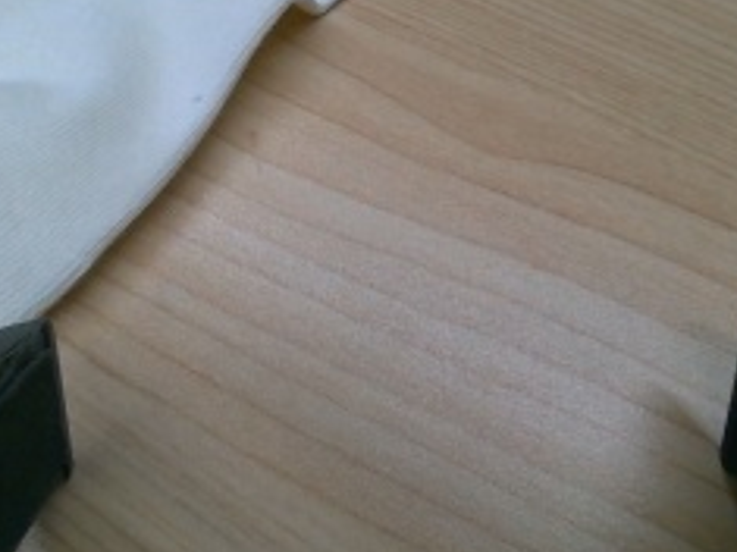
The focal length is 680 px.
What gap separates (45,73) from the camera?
0.376ft

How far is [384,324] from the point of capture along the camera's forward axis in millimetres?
109

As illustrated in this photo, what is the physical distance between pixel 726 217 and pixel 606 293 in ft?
0.091

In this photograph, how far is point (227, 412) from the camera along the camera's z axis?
0.100 meters

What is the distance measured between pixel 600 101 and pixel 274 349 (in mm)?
79

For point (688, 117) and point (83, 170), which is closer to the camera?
point (83, 170)

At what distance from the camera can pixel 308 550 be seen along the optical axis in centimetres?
9.1

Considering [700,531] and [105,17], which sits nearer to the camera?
[700,531]

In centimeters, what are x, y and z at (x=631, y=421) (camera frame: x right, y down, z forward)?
(3.9, 2.2, 10.3)

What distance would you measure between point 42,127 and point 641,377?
0.336ft

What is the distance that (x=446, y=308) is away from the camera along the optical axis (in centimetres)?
11.1

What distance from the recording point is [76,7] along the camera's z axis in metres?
0.124

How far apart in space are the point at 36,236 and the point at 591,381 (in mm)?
88

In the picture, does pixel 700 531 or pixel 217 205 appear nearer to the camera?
pixel 700 531

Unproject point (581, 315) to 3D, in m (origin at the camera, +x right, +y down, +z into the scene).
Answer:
(0.034, 0.006, 0.112)

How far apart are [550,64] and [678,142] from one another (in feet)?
0.093

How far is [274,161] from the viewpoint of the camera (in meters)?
0.123

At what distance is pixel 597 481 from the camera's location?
9.9cm

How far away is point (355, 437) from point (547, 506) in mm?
29

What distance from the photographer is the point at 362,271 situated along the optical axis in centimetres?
11.3

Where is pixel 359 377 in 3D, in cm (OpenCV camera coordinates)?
(-0.2, 1.5, 10.3)
